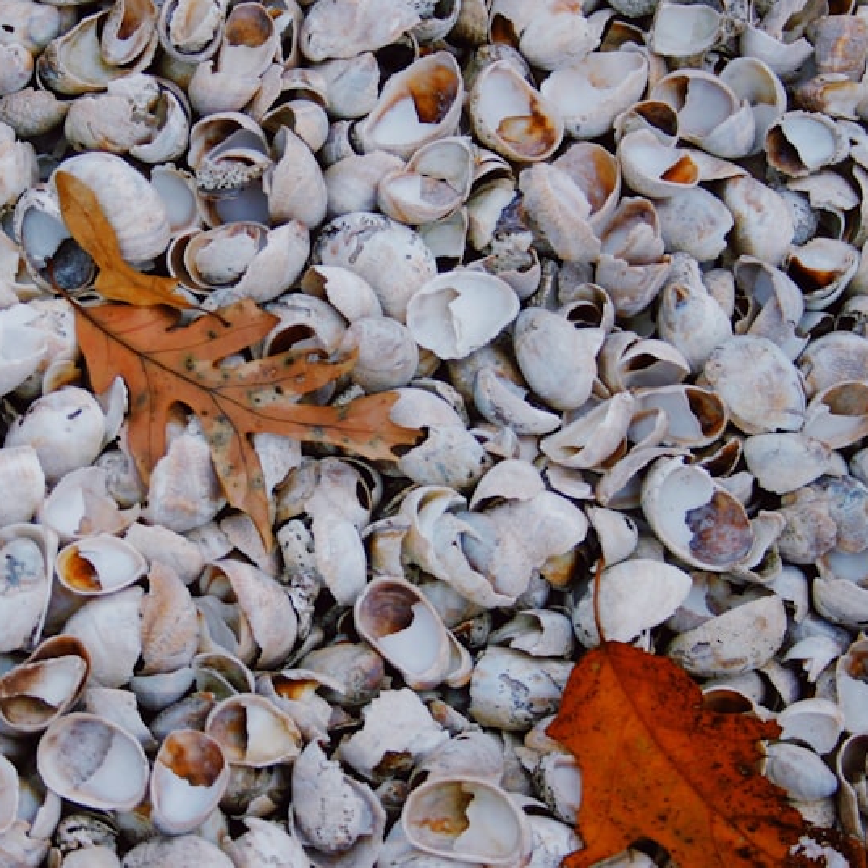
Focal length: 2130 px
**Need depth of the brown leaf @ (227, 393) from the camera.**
0.584 metres

